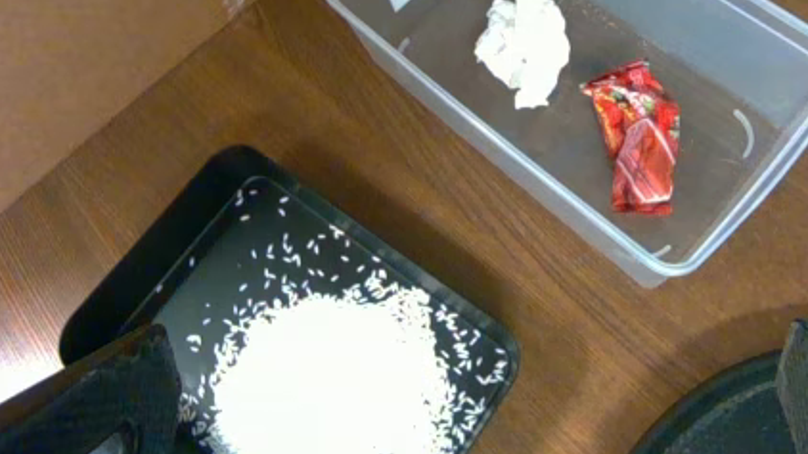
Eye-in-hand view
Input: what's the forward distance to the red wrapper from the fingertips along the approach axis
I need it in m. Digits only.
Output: 0.336
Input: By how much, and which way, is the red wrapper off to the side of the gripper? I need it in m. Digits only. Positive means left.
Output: -0.104
